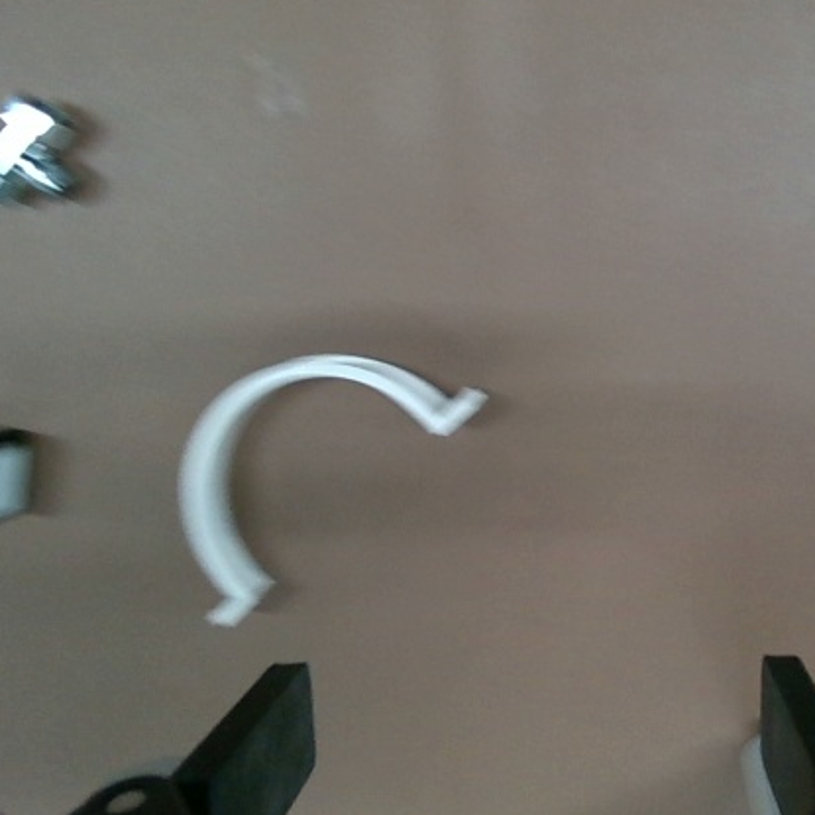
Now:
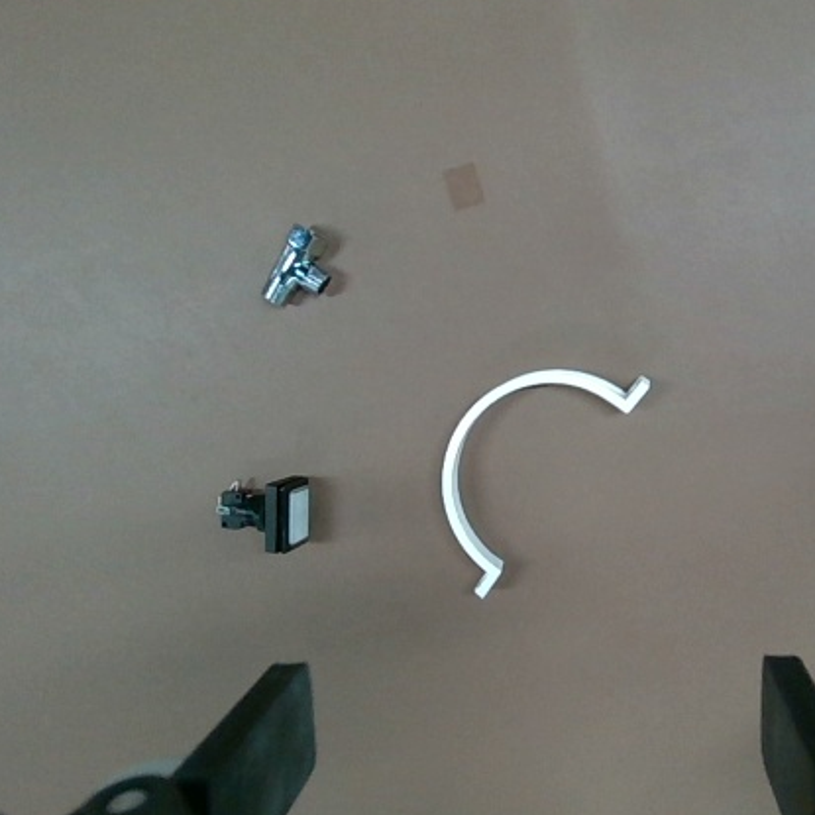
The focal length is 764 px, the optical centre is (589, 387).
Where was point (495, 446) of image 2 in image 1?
[276, 437]
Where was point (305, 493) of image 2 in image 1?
[10, 455]
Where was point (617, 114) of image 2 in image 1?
[499, 25]
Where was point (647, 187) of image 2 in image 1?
[523, 136]
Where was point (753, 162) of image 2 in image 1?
[674, 128]
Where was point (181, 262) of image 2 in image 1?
out of view
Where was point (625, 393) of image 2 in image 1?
[446, 408]
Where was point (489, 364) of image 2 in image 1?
[277, 333]
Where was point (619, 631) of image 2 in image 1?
[398, 691]
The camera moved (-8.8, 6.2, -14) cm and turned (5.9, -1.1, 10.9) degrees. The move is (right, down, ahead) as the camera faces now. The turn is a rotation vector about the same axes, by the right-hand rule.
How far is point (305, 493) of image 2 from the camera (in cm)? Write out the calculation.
Same point in image 1: (10, 455)
Lens distortion: small
With the camera's turn undone = (10, 455) rotated by (-5.9, 1.1, -10.9) degrees = (51, 642)
Parallax in x = 51 − 305 = -254 px
Pixels from centre = 51 − 589 = -538 px
Depth = (focal length × move right − pixels from centre × move ahead) ÷ parallax = (764 × (-8.8) − (-538) × (-14)) ÷ (-254) = (-6723.2 − 7532) ÷ (-254) = -14255.2 ÷ (-254) = 56.1 cm
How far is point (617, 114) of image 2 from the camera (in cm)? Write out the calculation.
Same point in image 1: (499, 25)
Lens distortion: small
With the camera's turn undone = (499, 25) rotated by (-5.9, 1.1, -10.9) degrees = (460, 138)
Parallax in x = 460 − 617 = -157 px
Pixels from centre = 460 − 589 = -129 px
Depth = (focal length × move right − pixels from centre × move ahead) ÷ parallax = (764 × (-8.8) − (-129) × (-14)) ÷ (-157) = (-6723.2 − 1806) ÷ (-157) = -8529.2 ÷ (-157) = 54.3 cm
